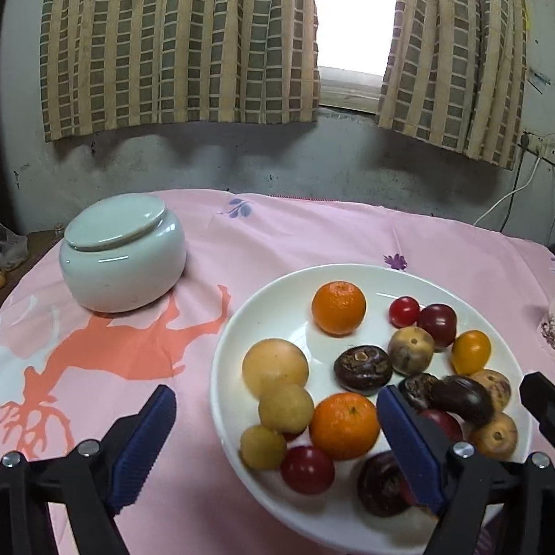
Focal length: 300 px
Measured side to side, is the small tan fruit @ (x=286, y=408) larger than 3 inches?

No.

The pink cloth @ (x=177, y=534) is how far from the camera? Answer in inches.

Roughly 5.3 inches.

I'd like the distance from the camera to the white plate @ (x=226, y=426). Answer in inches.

Roughly 6.4 inches.

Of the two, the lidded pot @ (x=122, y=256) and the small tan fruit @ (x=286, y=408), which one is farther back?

The lidded pot.

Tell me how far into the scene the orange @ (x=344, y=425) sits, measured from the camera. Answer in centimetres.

Roughly 16.0 centimetres.

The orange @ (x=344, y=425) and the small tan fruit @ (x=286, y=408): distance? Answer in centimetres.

Roughly 3.9 centimetres.

